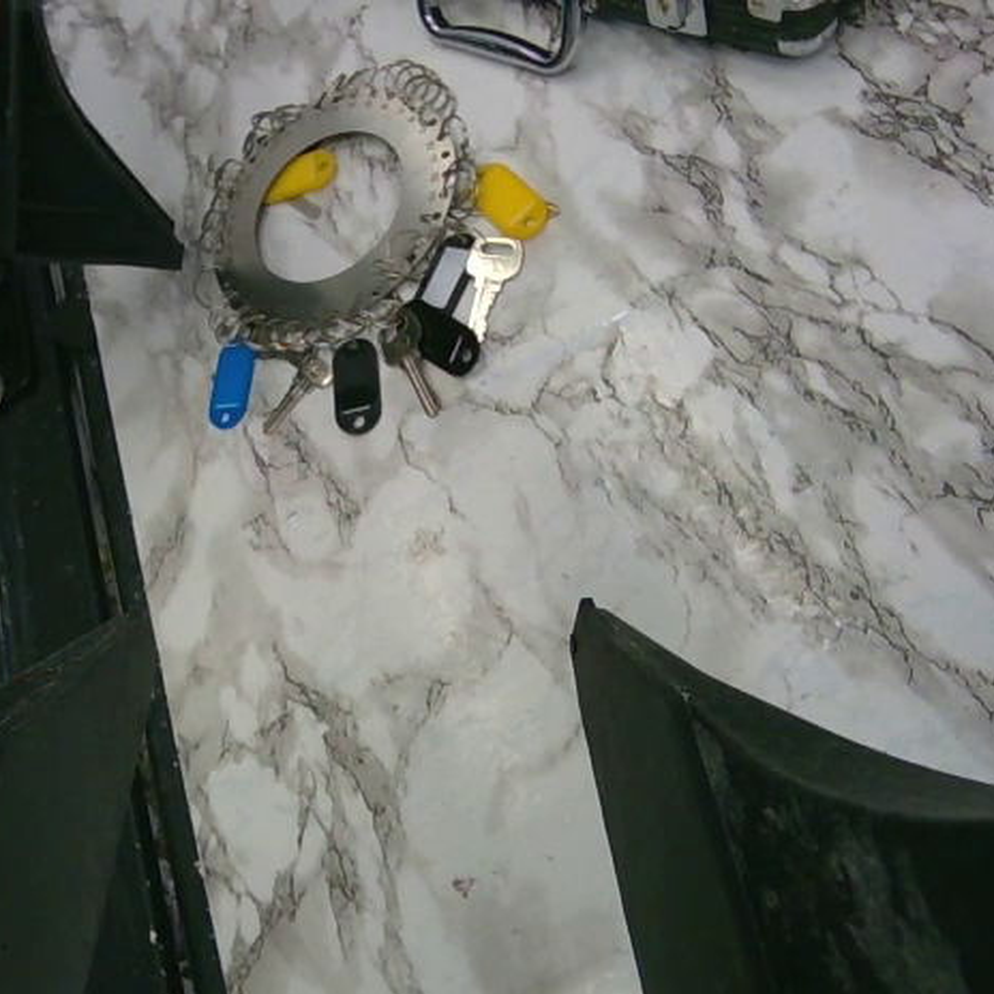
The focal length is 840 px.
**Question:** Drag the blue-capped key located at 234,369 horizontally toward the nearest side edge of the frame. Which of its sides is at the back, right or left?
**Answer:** Right

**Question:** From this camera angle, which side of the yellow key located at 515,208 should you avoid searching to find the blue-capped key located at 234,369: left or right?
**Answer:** Right

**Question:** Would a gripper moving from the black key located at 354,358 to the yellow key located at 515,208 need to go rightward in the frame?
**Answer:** Yes

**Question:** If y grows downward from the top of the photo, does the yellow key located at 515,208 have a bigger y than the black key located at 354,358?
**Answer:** No

